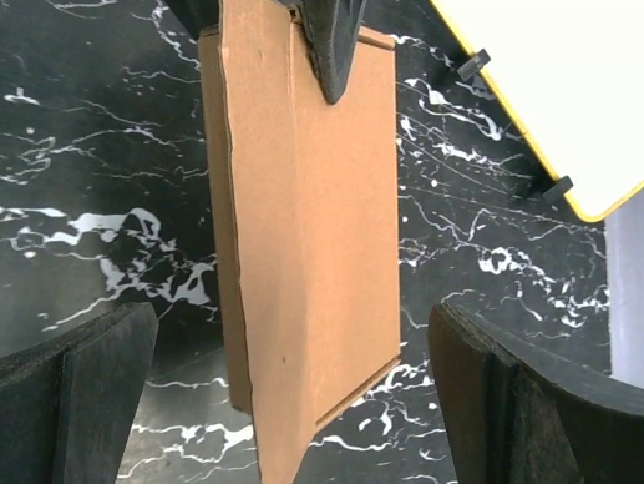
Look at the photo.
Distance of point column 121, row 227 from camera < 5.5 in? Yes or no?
no
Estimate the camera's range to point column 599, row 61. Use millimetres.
About 448 mm from the camera.
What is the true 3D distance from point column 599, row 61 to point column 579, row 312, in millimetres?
roughly 245 mm
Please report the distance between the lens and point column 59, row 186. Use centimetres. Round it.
28 cm.
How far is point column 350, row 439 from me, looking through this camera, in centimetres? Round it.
Estimated at 36 cm.
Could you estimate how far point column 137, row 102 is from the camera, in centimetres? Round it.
The camera is 31 cm from point column 137, row 102.
